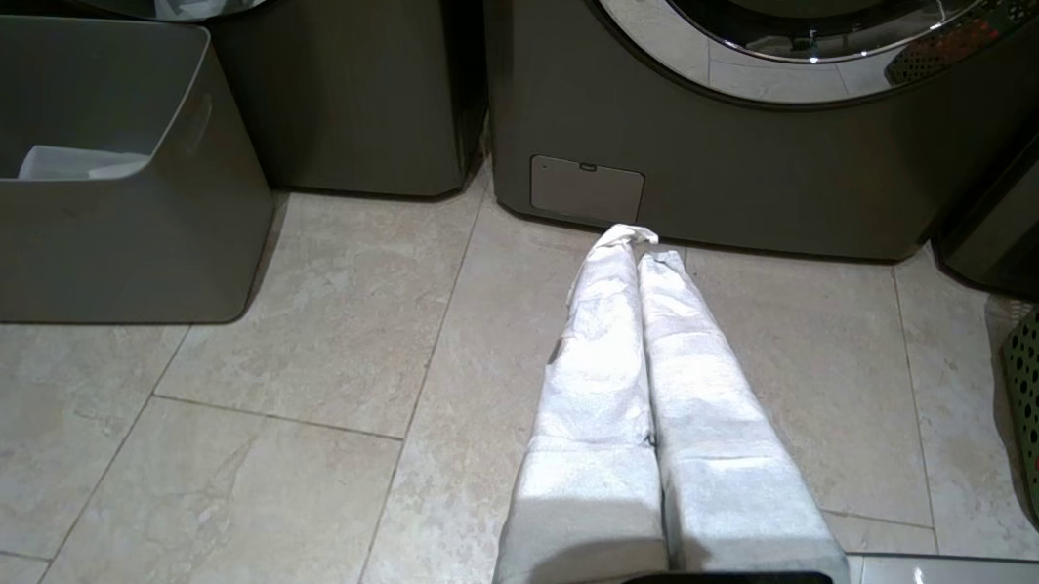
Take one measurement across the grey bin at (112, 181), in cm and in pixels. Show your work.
Physical size ≈ 37.1 cm
Endpoints: (112, 20), (112, 322)
Apparent size = 322 - 20 = 302 px
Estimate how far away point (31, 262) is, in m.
0.725
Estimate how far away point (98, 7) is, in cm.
74.5
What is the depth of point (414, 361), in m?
0.851
